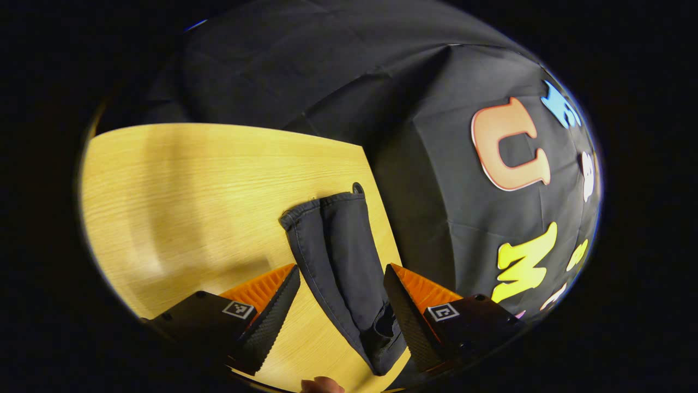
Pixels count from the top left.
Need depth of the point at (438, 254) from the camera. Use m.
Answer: 0.469 m
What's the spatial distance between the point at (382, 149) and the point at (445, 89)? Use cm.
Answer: 28.7 cm
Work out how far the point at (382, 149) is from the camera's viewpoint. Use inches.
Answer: 19.1 in
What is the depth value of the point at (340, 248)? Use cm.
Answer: 26.0 cm
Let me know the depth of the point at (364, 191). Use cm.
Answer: 45.2 cm
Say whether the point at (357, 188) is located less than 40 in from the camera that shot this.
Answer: Yes
